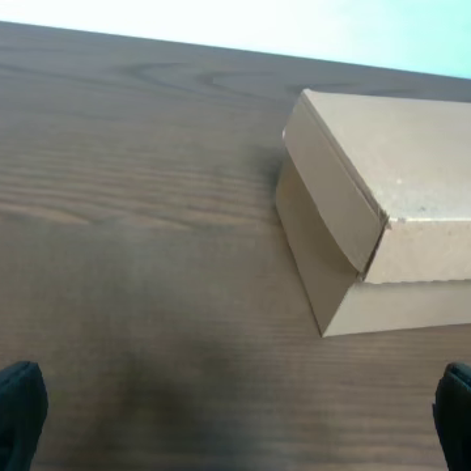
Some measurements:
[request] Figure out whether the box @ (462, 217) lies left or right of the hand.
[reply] Confirmed: right.
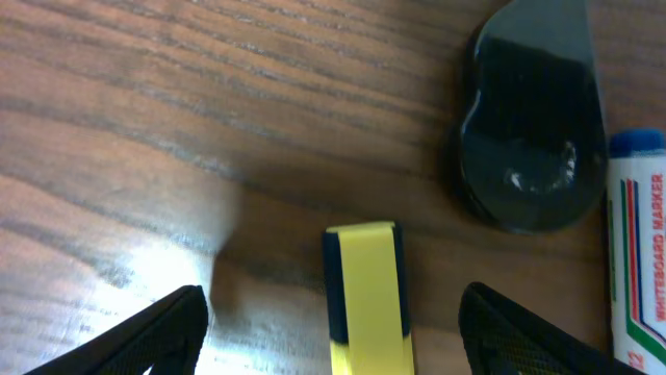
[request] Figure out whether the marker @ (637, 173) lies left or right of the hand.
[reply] Confirmed: right.
